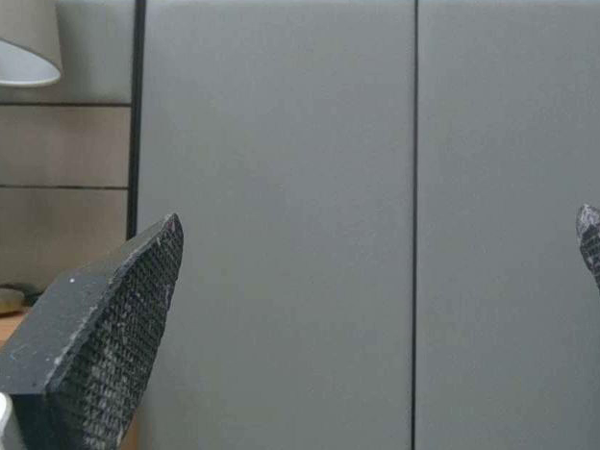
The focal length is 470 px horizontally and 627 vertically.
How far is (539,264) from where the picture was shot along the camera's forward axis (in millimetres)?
793

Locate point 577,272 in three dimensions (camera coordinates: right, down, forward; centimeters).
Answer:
(48.4, 6.3, 78.0)

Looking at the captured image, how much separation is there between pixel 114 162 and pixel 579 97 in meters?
0.850

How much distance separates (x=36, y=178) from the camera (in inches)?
36.51

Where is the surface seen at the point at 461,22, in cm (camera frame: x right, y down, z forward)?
(29.1, -27.4, 82.0)

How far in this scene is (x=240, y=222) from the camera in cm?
88.0

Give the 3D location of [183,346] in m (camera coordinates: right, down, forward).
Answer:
(-0.216, 0.170, 0.894)

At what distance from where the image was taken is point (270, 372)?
0.872 metres

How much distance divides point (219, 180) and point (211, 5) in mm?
252

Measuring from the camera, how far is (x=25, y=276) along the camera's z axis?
0.926 metres

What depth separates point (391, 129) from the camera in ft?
2.757

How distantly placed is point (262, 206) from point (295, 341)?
0.196m

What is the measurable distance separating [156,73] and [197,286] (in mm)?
313

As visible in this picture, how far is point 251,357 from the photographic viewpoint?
2.877 feet

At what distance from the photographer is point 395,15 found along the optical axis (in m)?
0.843

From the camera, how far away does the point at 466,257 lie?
32.10 inches

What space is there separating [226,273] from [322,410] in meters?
0.258

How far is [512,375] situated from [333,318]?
328 millimetres
